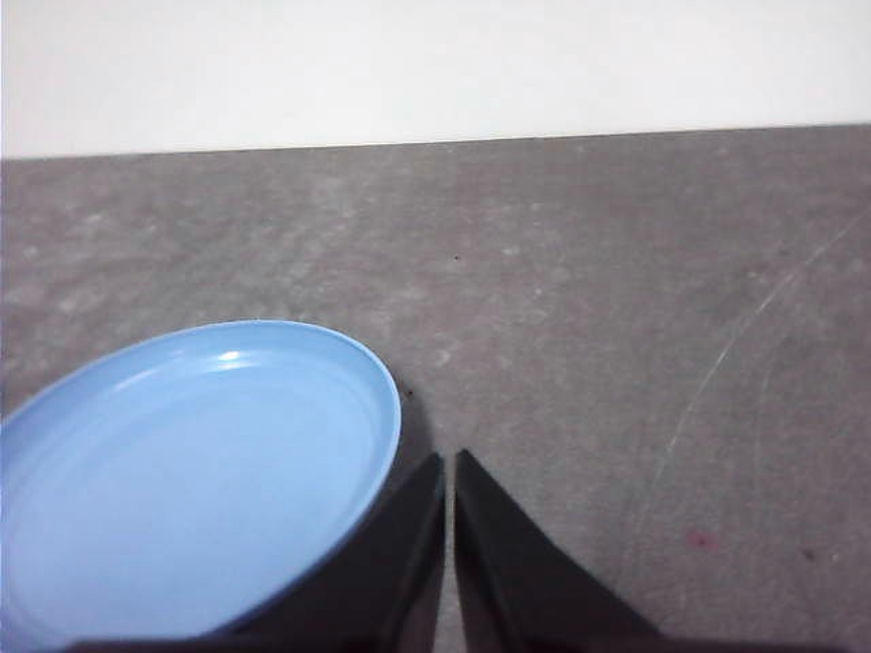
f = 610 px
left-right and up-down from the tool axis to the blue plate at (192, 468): Left 12.3 cm, down 10.0 cm
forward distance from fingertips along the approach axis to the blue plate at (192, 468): 14.8 cm
